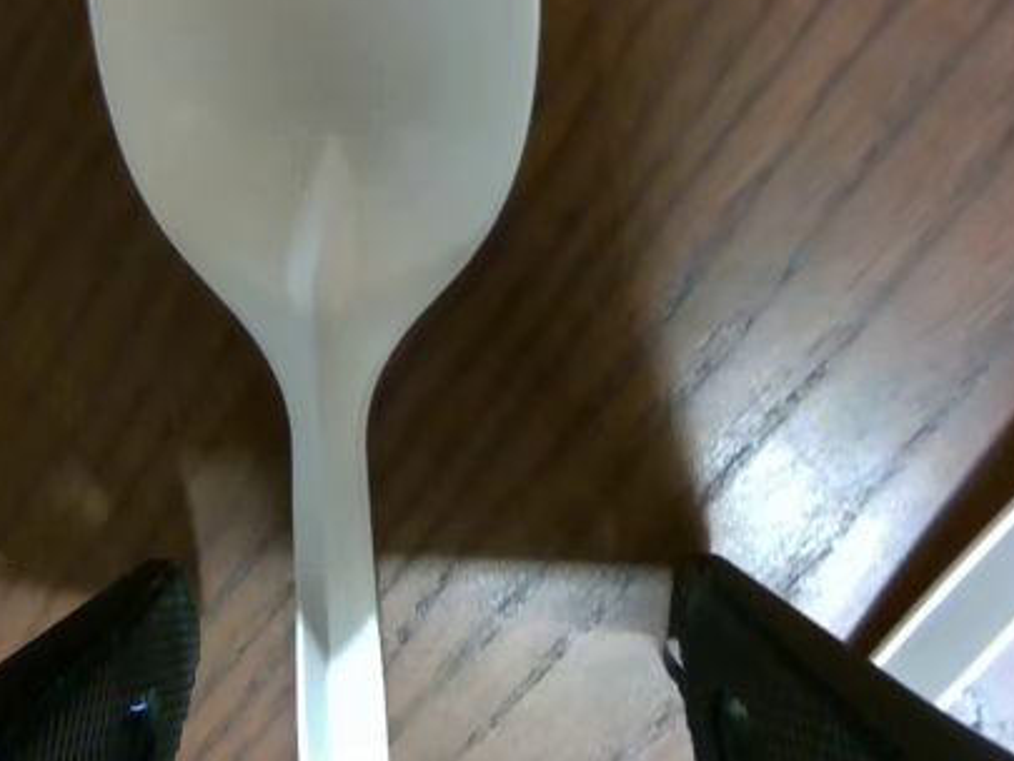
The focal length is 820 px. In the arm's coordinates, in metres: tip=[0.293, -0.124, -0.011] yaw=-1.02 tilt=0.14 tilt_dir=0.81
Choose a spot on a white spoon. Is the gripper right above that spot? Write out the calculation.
White spoon: pixel (314, 6)
Spot straight below the gripper: (419, 612)
Offset right in the picture: about -0.009 m
Offset up in the picture: about 0.068 m
Picture right, in the arm's axes = (cos(yaw), sin(yaw)) = (cos(-1.02), sin(-1.02)) = (0.523, -0.852)
Picture up, in the arm's axes = (-sin(yaw), cos(yaw)) = (0.852, 0.523)
Move = offset right * picture right + offset up * picture up = -0.009 * (0.523, -0.852) + 0.068 * (0.852, 0.523) = (0.053, 0.043) m
Goal = tip + move = (0.293, -0.124) + (0.053, 0.043) = (0.346, -0.081) m
Distance to move = sqrt(0.053^2 + 0.043^2) = 0.068 m
Lined up (within 0.02 m)? 0.068 >= 0.02, so no
